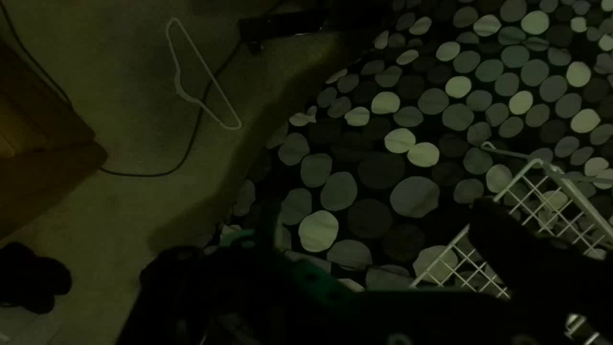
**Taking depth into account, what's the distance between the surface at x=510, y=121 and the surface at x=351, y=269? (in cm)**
39.3 centimeters

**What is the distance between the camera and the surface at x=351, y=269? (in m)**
0.653 meters

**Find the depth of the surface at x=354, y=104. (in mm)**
719 millimeters

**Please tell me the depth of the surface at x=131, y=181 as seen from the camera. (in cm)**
135.1 centimeters

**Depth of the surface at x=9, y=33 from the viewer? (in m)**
1.224 meters

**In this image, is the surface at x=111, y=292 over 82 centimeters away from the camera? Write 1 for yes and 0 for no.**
1

